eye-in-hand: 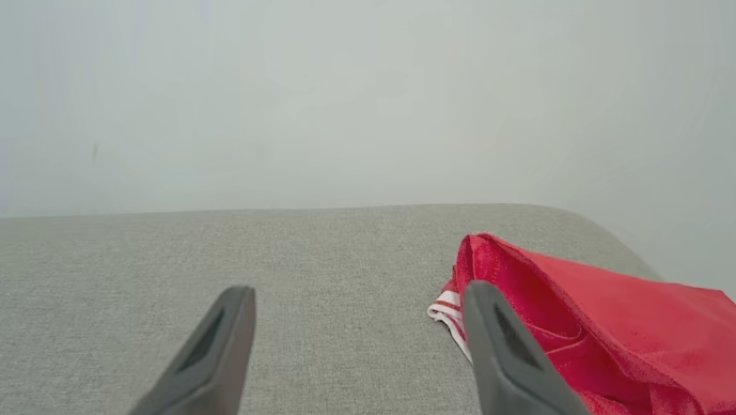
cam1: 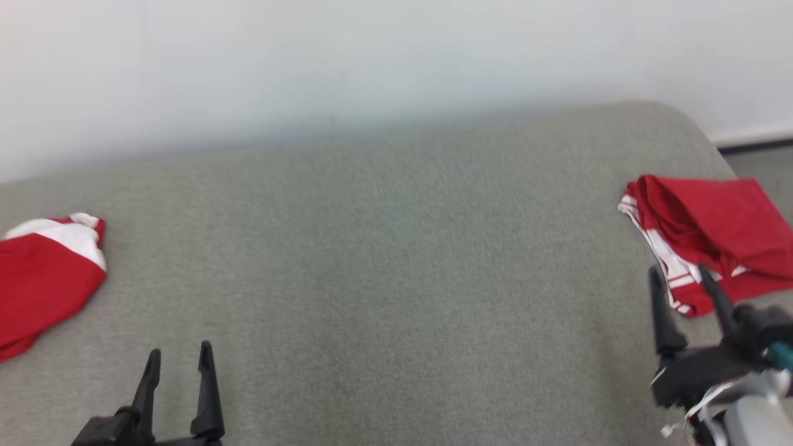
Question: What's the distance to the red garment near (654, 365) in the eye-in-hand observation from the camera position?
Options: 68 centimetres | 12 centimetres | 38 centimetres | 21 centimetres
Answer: 21 centimetres

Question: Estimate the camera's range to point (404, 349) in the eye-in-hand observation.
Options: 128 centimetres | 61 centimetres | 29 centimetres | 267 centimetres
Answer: 29 centimetres

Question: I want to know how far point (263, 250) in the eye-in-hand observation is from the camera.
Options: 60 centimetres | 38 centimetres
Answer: 38 centimetres

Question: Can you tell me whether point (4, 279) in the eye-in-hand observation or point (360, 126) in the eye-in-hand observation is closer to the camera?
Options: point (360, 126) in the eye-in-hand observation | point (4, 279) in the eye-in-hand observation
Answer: point (4, 279) in the eye-in-hand observation

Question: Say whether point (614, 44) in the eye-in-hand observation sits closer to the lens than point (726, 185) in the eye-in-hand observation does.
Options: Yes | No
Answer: Yes

